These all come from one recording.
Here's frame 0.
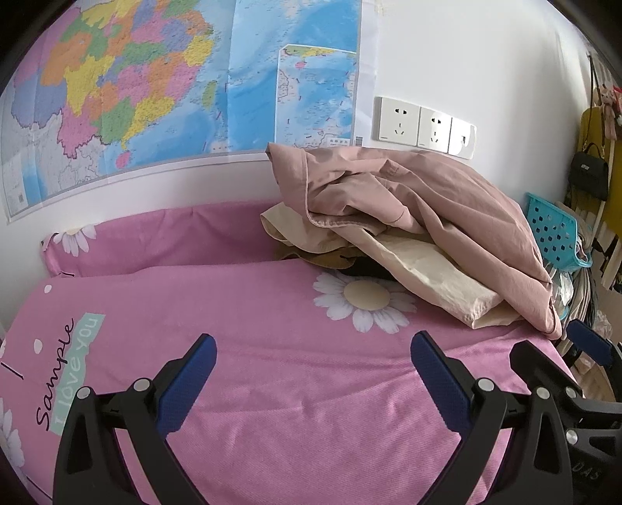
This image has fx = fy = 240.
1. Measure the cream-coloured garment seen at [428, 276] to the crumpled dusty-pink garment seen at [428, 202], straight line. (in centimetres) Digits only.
10.4
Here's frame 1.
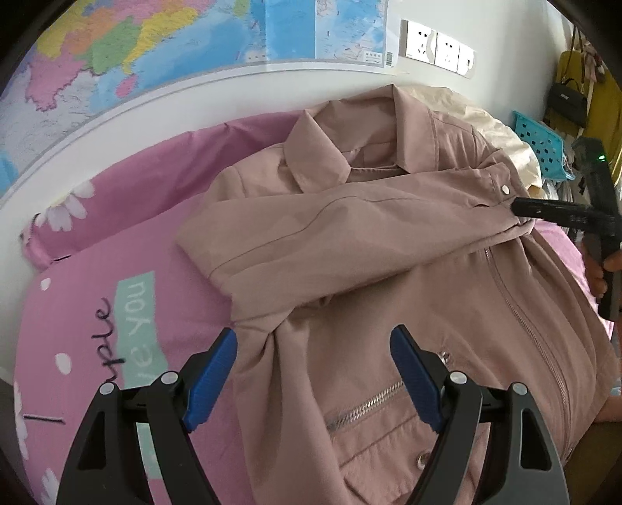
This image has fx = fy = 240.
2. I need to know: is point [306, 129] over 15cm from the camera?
Yes
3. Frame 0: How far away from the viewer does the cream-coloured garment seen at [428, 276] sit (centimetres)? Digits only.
26.6
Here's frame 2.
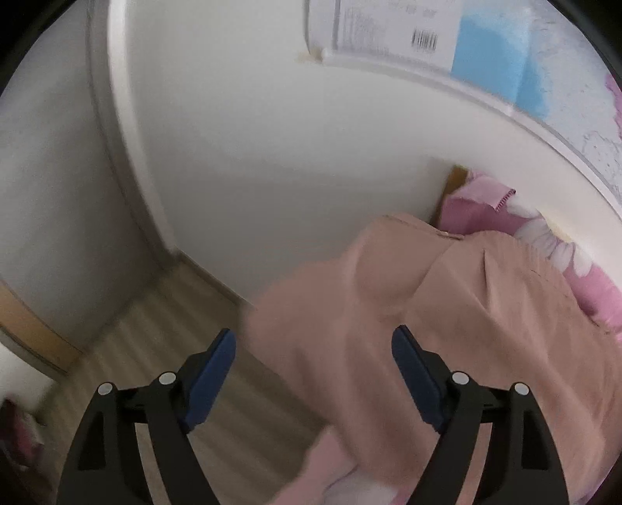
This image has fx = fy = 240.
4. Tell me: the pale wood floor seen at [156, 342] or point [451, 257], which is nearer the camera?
point [451, 257]
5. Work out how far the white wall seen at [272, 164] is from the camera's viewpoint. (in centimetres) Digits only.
41.9
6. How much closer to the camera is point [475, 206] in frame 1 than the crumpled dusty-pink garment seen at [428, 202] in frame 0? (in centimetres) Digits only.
6.4
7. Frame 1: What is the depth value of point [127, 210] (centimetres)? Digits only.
29.1
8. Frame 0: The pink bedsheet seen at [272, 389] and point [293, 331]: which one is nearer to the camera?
pink bedsheet seen at [272, 389]
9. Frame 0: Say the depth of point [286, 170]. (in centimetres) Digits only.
28.5
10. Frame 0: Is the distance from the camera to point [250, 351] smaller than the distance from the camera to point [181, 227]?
Yes
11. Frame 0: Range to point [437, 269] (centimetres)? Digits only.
27.0
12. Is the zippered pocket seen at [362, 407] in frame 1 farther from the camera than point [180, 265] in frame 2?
No
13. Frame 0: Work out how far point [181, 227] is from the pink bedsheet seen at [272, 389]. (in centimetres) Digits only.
28.4
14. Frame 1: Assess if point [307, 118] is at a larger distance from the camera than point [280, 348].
Yes
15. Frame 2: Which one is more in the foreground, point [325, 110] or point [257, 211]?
point [325, 110]
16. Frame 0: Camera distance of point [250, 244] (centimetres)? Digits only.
37.9
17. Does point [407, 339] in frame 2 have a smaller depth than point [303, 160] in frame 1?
Yes
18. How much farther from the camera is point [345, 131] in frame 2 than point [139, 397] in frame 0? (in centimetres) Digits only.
24.3
